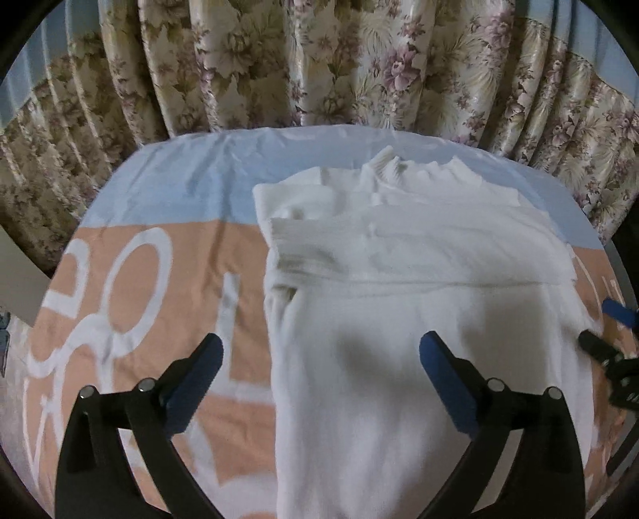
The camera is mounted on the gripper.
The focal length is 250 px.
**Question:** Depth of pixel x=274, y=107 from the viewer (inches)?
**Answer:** It's about 22.7in away.

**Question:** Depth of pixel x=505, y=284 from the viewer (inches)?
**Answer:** It's about 8.2in away.

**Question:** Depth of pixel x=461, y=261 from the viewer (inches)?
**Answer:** It's about 8.8in away.

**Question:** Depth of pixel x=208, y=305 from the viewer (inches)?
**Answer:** It's about 7.9in away.

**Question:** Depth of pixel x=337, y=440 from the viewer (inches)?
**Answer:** It's about 5.3in away.

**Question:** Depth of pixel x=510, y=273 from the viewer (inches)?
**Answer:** It's about 8.5in away.

